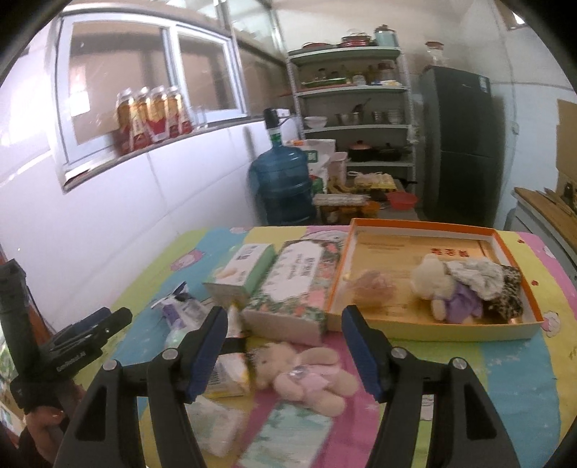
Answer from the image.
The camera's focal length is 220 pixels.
Could you work out the distance between the pink plush bear @ (307, 374) and the spot at pixel (239, 392)?
Around 7.4 centimeters.
The spot at pixel (364, 147) from the spot at pixel (269, 281), distance?
Around 189.6 centimeters.
Report the depth value at the pink plush bear @ (307, 374).
Around 17.6 centimeters.
Can you tell how far the spot at pixel (239, 392) is from the camera?
Around 18.8 centimeters.
How distant is the spot at pixel (126, 245) from the spot at pixel (355, 328)?
Around 52.8 centimeters.
